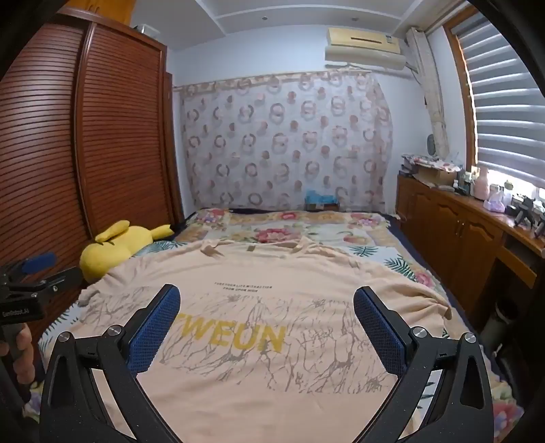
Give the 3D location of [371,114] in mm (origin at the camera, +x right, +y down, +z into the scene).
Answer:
(1083, -1153, 1749)

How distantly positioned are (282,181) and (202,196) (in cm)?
94.2

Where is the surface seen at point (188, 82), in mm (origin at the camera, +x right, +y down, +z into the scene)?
(-924, -1688, 1916)

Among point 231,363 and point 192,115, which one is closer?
point 231,363

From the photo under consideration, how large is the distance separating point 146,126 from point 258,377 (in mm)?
1411

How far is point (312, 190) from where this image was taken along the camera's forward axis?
84.99 inches

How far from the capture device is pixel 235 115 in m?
1.999

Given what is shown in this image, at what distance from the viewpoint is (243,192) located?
2.285 meters

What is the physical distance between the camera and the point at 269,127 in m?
2.008

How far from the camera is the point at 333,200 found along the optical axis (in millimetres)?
2030

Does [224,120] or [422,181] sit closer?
[422,181]

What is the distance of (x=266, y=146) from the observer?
81.90 inches

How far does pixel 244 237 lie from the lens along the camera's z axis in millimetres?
1249

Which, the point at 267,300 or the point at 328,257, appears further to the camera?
the point at 328,257

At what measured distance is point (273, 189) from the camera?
222.4 cm

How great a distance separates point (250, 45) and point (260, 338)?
2593mm

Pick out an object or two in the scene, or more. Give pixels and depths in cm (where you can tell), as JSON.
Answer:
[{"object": "yellow plush toy", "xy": [112, 245], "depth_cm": 71.1}, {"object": "wooden cabinet", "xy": [460, 225]}, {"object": "peach T-shirt", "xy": [259, 273], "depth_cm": 40.3}]

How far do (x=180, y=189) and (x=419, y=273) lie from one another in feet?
7.928
